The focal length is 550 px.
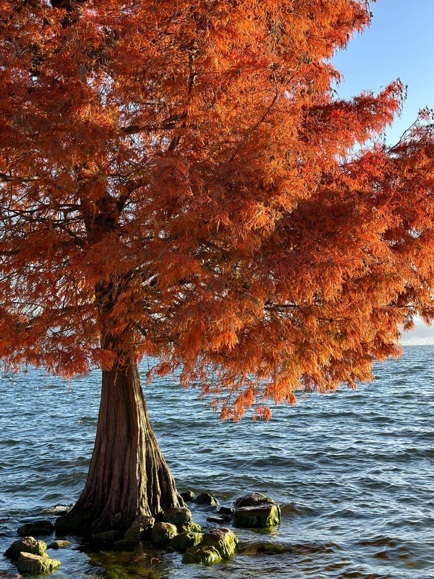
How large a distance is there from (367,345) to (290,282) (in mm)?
4431

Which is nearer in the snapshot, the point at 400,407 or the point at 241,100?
the point at 241,100

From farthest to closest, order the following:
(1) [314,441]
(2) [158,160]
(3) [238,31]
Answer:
1. (1) [314,441]
2. (3) [238,31]
3. (2) [158,160]

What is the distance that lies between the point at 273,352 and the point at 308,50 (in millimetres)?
4765

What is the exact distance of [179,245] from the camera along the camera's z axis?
6500mm

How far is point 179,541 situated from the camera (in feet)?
30.5

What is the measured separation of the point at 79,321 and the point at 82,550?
413 cm

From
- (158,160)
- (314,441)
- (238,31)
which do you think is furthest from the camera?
(314,441)

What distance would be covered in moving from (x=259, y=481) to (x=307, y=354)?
22.9 ft

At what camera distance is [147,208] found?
21.6 feet

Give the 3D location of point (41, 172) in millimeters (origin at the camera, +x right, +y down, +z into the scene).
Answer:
(-2358, -1569, 7418)

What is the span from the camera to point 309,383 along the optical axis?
10633 millimetres

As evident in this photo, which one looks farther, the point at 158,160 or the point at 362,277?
the point at 362,277

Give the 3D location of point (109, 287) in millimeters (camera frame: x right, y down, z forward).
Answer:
(-1798, -26, 9211)

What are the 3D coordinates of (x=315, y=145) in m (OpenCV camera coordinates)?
(1.44, -2.11, 8.09)

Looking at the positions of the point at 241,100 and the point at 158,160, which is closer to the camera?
the point at 158,160

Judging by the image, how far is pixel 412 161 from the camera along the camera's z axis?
8.10m

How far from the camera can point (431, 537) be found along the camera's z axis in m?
10.2

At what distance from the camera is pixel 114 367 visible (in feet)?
32.8

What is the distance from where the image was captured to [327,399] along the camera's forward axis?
27.0 m

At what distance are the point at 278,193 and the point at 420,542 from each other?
7298 millimetres

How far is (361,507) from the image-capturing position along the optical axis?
39.2 ft

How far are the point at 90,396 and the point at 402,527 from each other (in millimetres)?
22959
